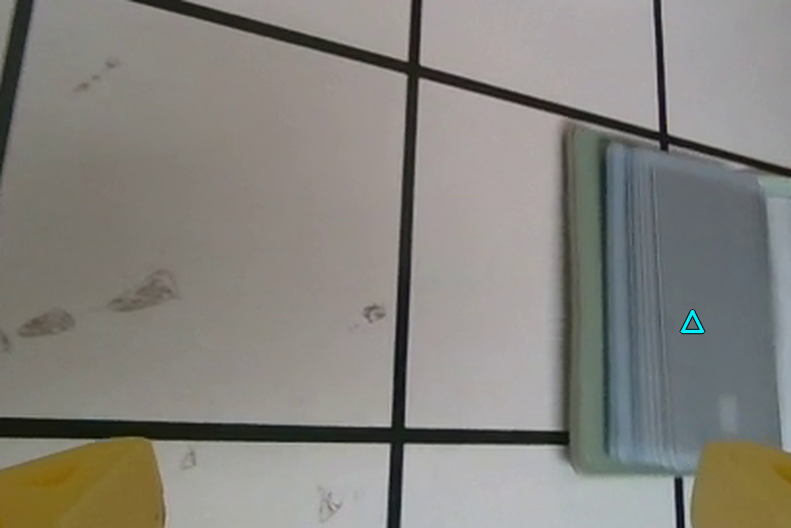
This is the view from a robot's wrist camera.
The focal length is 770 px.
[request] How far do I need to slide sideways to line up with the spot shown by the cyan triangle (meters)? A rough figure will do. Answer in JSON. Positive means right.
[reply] {"right_m": 0.09}
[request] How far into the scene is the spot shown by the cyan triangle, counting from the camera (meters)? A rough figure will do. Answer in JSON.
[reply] {"result_m": 0.24}
